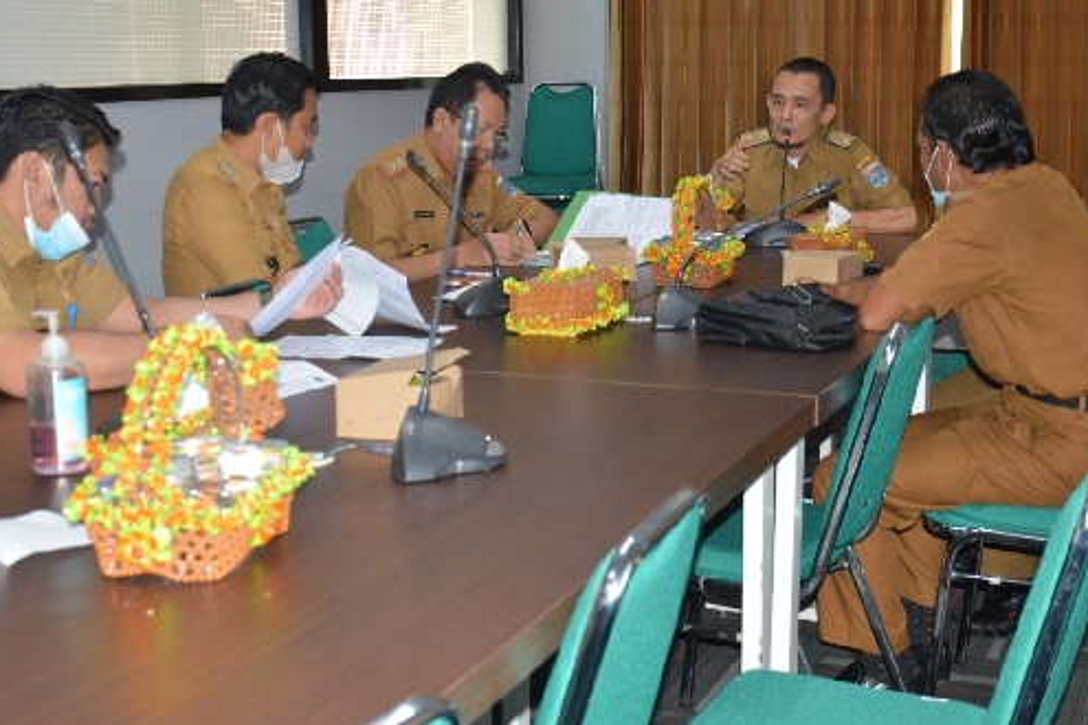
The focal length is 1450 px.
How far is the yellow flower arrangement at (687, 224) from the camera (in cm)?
342.2
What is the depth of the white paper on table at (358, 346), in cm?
270.5
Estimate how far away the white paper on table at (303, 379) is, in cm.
242.2
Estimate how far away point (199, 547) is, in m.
1.433
